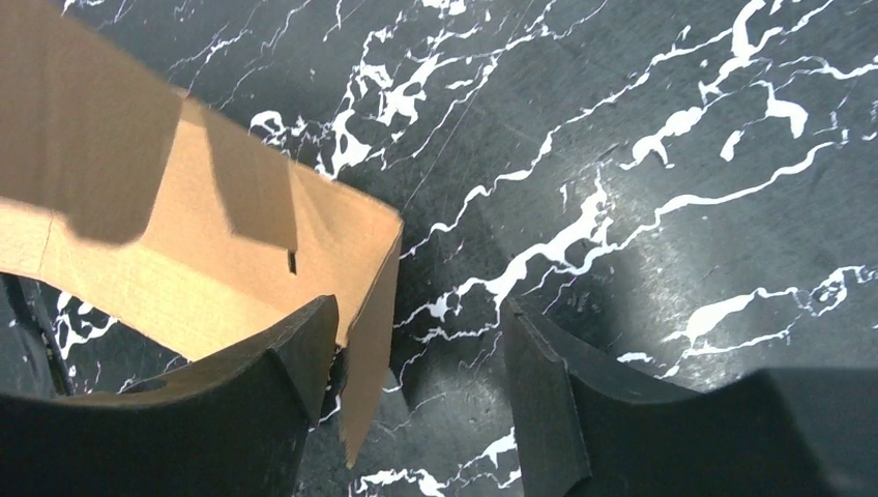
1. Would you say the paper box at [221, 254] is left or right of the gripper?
left
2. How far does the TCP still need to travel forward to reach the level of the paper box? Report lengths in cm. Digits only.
6.7
